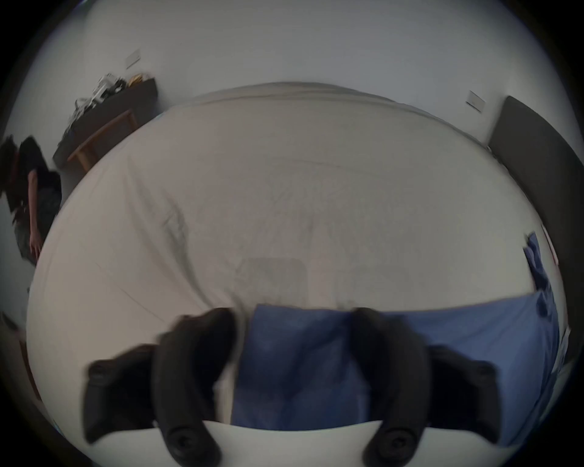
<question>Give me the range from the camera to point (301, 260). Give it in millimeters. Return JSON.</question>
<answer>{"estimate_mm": 134}</answer>
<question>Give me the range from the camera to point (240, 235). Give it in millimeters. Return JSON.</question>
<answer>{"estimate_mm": 145}</answer>
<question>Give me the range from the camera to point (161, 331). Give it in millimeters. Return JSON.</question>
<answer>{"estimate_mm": 93}</answer>
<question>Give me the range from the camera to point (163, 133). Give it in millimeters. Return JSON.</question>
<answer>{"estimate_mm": 319}</answer>
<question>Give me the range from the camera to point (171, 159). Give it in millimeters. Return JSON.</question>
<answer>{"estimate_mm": 227}</answer>
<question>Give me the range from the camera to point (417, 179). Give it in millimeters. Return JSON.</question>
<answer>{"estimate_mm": 211}</answer>
